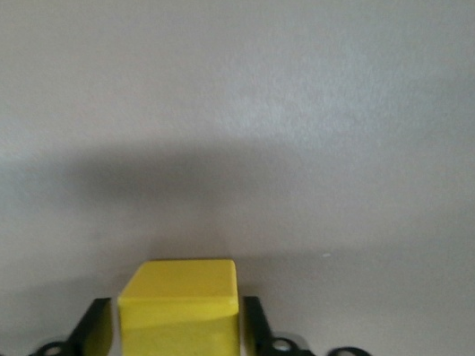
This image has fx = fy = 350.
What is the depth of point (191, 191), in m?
0.183
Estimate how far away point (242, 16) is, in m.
0.171
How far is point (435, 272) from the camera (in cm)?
17.6
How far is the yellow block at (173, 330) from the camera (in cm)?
13.9
